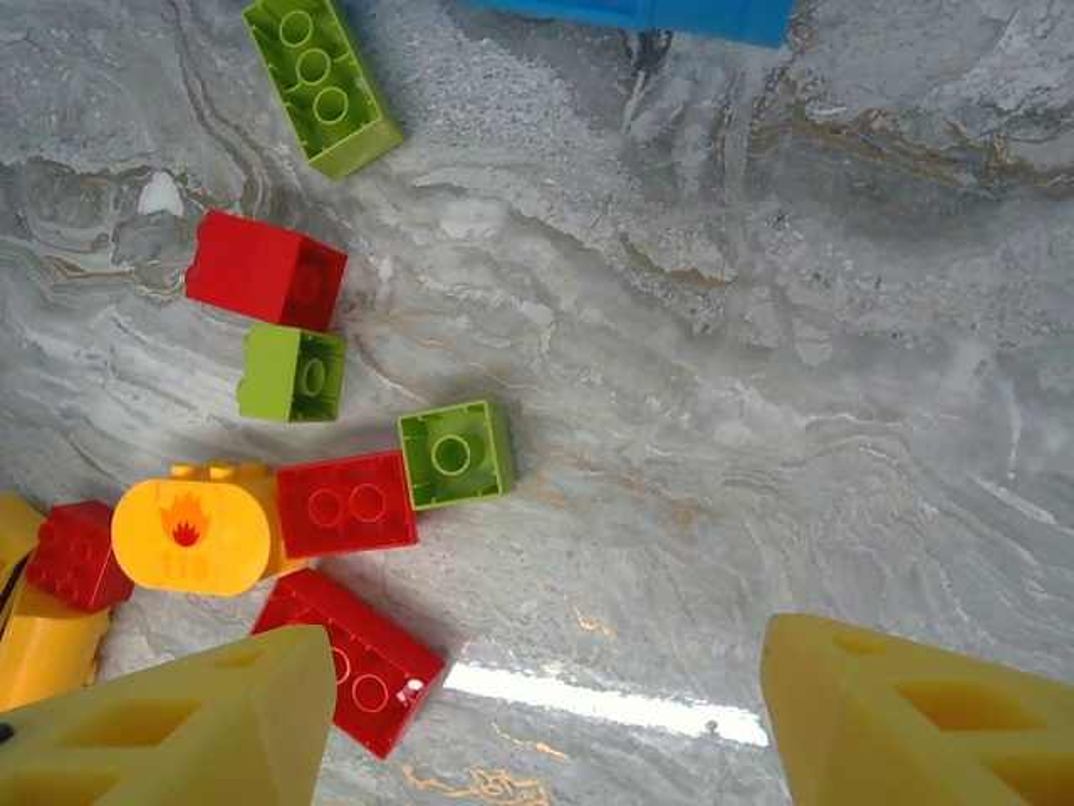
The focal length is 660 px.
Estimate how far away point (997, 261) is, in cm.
20.1
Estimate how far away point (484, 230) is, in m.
0.235
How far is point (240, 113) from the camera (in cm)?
25.6
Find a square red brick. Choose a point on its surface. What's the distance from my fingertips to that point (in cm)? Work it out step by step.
Where the fingertips would meet: at (546, 651), depth ≈ 9.3 cm
Square red brick: at (76, 556), depth ≈ 24.3 cm
Ahead = object depth - fingertip depth = 24.3 - 9.3 = 15.0 cm
Right of the fingertips ≈ -17.5 cm
Down from the fingertips ≈ 2.2 cm
Total distance = sqrt(ahead^2 + right^2 + down^2) = sqrt(15.0^2 + (-17.5)^2 + 2.2^2) = 23.2 cm
